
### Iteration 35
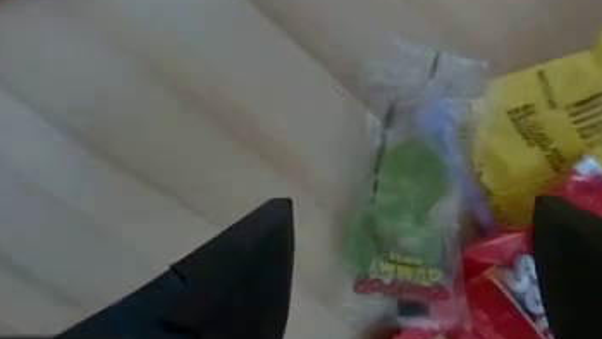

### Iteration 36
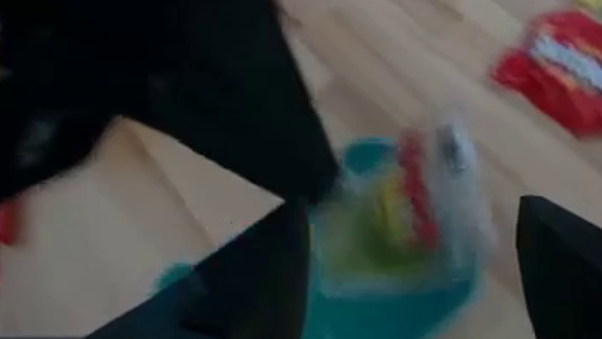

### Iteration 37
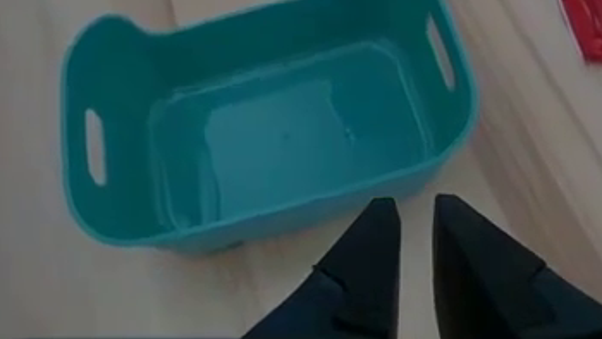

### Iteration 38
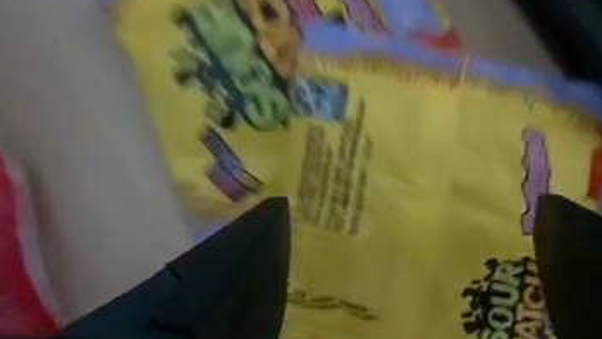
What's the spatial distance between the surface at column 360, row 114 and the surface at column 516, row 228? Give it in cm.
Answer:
About 4.1 cm
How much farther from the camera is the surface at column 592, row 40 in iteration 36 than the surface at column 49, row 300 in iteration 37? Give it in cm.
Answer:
5.9 cm
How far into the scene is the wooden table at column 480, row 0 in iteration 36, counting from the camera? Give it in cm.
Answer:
About 38.2 cm
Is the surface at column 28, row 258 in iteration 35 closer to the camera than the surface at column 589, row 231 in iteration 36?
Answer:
No
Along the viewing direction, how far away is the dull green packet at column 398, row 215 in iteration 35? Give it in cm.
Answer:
About 15.7 cm
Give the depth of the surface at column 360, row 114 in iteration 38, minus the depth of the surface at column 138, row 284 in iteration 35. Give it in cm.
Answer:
-3.4 cm
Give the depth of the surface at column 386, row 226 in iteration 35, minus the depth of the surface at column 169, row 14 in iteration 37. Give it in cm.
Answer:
-15.0 cm
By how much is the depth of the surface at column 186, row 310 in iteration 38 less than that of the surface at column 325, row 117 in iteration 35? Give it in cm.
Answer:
8.6 cm
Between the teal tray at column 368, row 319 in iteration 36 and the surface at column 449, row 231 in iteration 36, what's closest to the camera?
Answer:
The surface at column 449, row 231 in iteration 36
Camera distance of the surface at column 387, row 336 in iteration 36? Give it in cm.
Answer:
About 30.7 cm
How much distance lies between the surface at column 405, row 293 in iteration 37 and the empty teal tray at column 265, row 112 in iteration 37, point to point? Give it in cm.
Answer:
About 10.6 cm
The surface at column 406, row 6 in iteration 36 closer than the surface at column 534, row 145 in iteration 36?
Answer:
No
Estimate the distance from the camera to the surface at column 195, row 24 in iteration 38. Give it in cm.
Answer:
About 13.4 cm
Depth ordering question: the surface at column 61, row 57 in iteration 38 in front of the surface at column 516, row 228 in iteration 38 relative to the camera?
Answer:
No
